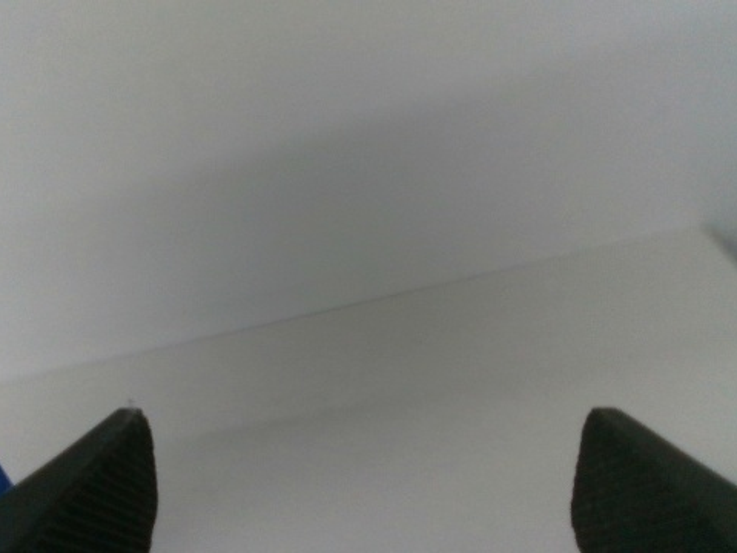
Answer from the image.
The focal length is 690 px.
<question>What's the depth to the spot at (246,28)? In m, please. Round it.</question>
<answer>Around 0.55 m.</answer>
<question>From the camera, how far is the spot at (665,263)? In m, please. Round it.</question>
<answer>Around 0.60 m.</answer>
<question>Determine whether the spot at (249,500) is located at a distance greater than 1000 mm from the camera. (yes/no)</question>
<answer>No.</answer>
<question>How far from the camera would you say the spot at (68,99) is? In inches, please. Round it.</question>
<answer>Around 23 in.</answer>
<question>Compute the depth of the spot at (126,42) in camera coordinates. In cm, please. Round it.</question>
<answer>Around 56 cm.</answer>
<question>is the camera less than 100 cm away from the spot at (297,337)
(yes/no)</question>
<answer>Yes.</answer>
